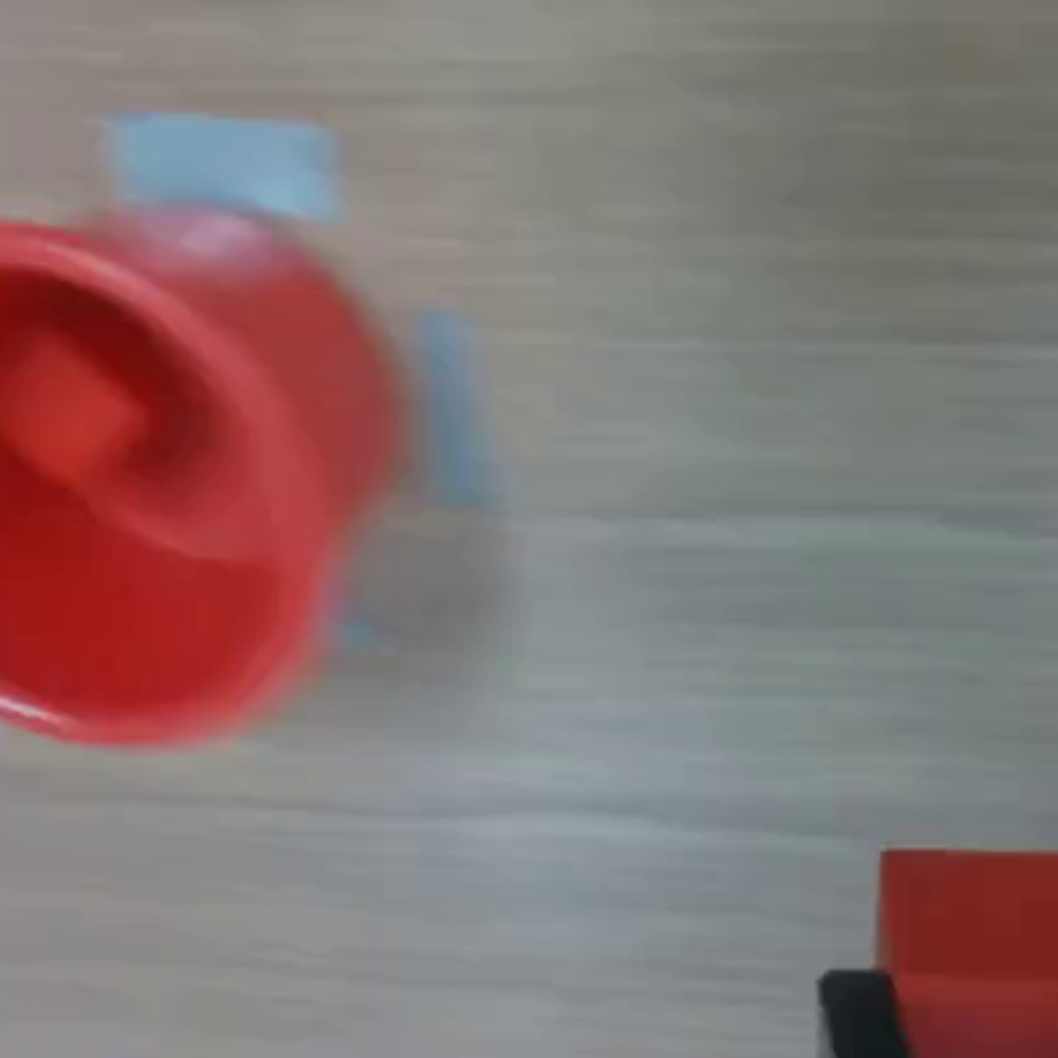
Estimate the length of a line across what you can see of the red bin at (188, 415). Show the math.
True size ≈ 10.4 cm
Edges: (187, 209), (187, 736)
Apparent size = 736 − 209 = 527 px
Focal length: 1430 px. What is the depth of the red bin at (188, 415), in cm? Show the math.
Depth = focal length × true size / apparent size = 1430 × 10.4 / 527 = 28.2 cm
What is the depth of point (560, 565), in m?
0.325
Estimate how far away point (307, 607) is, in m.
0.255
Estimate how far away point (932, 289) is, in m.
0.292
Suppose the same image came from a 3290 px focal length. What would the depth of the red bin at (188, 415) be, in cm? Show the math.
Depth = focal length × true size / apparent size = 3290 × 10.4 / 527 = 64.9 cm
